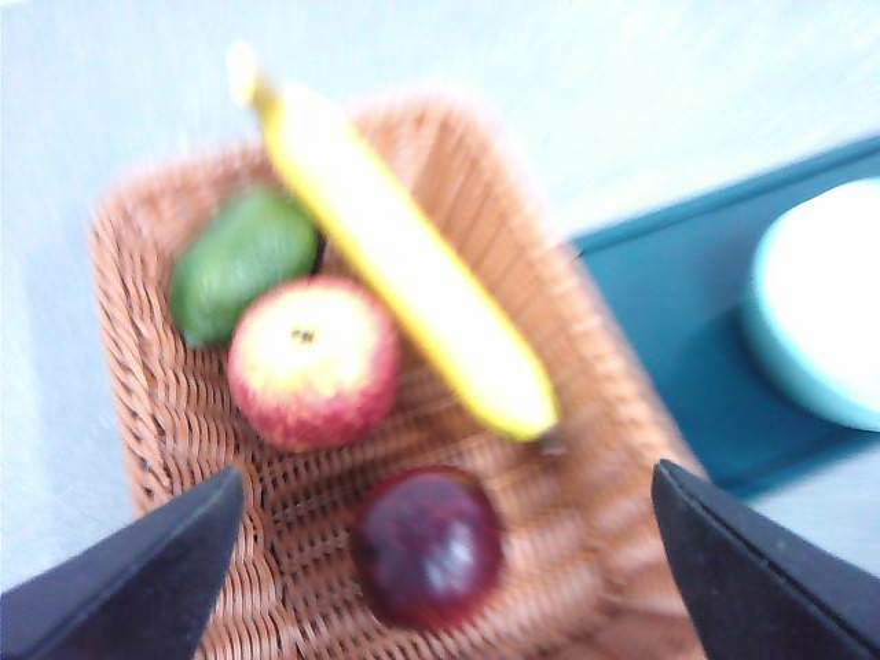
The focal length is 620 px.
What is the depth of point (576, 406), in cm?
27.3
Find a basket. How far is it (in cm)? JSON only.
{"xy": [587, 590], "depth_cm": 27.2}
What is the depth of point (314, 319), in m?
0.25
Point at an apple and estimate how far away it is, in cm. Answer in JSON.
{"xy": [316, 347], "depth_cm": 24.6}
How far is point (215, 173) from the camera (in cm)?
30.9
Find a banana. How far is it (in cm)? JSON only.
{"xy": [322, 158], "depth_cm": 28.2}
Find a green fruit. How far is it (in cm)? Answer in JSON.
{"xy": [261, 241], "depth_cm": 28.9}
